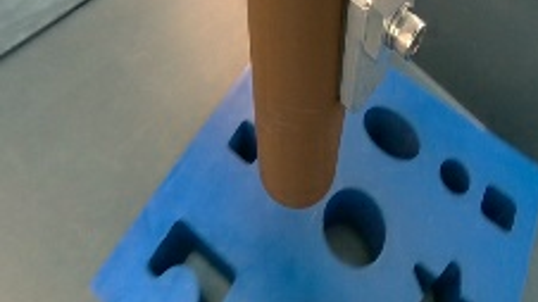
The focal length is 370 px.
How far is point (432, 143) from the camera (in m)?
0.28
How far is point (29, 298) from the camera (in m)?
0.27
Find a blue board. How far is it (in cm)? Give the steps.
Pixel: (398, 293)
Edges: (120, 243), (530, 249)
Span in the image = sqrt((530 - 120)^2 + (249 - 243)^2) = 410 px
True span ≈ 27.3 cm
Distance = focal length * true span / span in the image = 370 * 27.3 / 410 = 24.6 cm
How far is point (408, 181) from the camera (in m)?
0.27
